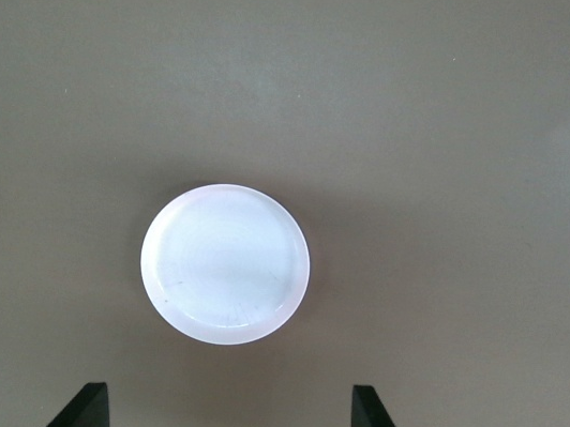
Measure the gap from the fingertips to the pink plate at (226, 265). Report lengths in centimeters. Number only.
30.8
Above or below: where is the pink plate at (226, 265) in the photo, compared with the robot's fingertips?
above
